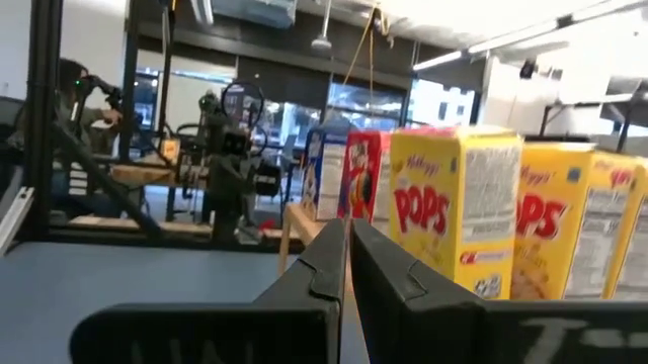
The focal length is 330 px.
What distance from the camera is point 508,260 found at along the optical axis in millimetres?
194

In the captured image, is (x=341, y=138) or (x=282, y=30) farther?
(x=282, y=30)

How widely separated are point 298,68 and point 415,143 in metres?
4.001

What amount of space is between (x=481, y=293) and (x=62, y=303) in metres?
0.505

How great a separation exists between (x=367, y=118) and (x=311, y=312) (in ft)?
14.194

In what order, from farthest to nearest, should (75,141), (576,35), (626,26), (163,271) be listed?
1. (576,35)
2. (626,26)
3. (75,141)
4. (163,271)

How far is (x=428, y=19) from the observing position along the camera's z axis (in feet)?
12.726

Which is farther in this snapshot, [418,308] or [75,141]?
[75,141]

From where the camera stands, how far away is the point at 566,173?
0.674ft

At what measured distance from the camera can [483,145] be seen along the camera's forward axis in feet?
0.575

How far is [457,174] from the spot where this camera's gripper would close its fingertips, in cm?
9.6

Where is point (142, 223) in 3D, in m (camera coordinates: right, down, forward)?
(-0.383, 0.092, 0.701)

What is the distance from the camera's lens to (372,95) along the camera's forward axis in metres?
4.217

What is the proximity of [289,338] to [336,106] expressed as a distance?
165.96 inches

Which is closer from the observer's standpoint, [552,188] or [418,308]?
[418,308]

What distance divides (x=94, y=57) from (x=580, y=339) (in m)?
3.920

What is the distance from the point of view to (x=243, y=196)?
0.726 meters

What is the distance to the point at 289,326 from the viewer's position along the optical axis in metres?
0.036

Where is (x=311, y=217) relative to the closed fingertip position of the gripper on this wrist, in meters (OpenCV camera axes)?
(-0.024, 0.029, 0.318)

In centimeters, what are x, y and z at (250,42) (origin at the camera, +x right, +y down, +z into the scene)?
(-82.5, -160.3, 382.2)

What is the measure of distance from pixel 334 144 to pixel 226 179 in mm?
360

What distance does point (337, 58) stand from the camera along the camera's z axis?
4.052 meters

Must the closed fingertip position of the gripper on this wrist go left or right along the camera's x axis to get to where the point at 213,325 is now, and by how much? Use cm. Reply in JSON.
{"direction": "left", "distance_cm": 2.2}

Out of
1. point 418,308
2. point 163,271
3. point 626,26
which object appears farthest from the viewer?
point 626,26

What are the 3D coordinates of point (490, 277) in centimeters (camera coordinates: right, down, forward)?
(9.9, 5.7, 19.2)

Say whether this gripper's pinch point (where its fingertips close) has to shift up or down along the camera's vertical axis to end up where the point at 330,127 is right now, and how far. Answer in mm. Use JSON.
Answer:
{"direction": "up", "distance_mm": 88}

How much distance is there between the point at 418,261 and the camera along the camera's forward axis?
0.075 m
